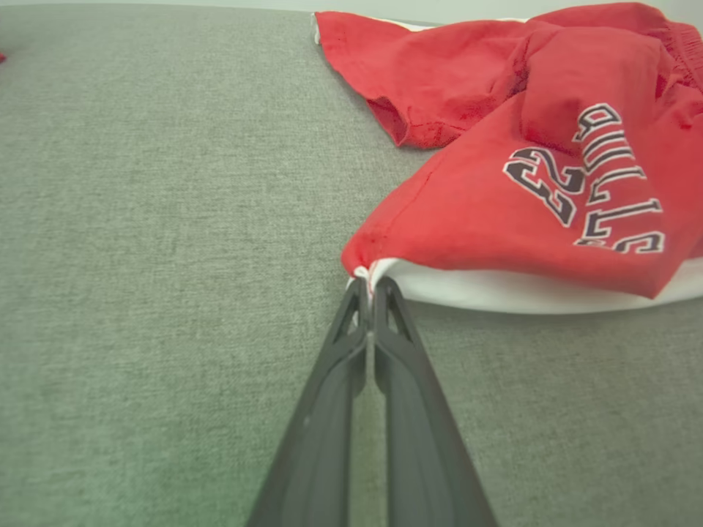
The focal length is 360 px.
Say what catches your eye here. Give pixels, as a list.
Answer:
- white hem (615,301)

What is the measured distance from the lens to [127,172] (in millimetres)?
158

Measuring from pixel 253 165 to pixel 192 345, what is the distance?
88 millimetres

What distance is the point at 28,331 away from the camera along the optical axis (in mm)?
115

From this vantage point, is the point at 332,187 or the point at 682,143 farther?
the point at 682,143

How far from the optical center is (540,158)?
0.137m

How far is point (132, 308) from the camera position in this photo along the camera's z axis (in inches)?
4.83

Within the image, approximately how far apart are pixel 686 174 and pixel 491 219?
0.162 meters

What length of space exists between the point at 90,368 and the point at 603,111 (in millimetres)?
201

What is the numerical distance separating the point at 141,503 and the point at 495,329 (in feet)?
0.412

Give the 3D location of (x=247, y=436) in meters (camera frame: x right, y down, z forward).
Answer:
(-0.031, 0.052, 0.104)

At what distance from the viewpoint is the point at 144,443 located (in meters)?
0.101

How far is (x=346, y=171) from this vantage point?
16.9 cm

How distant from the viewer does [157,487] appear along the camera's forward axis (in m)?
0.095

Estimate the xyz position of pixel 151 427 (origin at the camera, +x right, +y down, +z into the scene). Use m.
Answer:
(-0.059, 0.049, 0.103)

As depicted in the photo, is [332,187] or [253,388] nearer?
[253,388]

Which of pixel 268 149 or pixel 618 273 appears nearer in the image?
pixel 618 273

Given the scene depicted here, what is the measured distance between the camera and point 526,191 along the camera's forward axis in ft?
0.407
